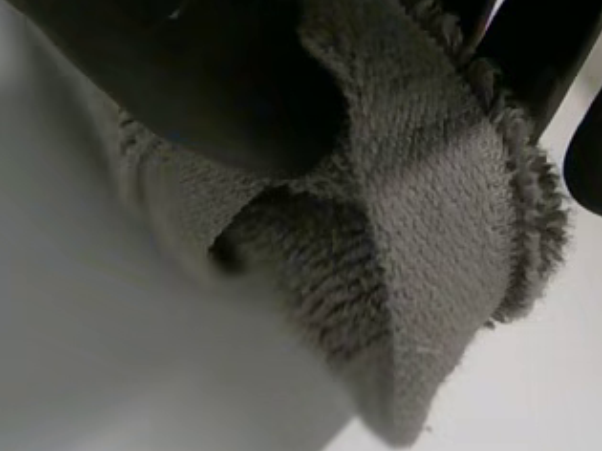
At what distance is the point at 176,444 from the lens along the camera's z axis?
0.171 metres

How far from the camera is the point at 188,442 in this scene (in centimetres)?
17.3

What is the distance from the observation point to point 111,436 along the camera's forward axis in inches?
6.34

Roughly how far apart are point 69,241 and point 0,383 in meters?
0.035

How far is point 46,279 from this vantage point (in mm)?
164

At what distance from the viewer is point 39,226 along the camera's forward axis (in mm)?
167

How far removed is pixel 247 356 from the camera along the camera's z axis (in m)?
0.195

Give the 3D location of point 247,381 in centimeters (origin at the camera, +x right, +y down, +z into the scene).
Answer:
(-1.3, 3.9, 19.1)

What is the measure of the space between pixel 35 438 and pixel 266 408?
0.196 ft

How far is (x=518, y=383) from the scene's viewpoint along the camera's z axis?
0.293m

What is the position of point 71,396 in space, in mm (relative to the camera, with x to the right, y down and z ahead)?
(-46, 35, 158)

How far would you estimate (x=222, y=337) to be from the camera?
191 millimetres

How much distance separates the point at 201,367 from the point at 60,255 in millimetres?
42

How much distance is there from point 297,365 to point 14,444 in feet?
0.257

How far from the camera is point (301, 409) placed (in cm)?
20.0

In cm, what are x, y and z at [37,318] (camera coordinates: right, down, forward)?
(-5.3, 1.9, 16.0)
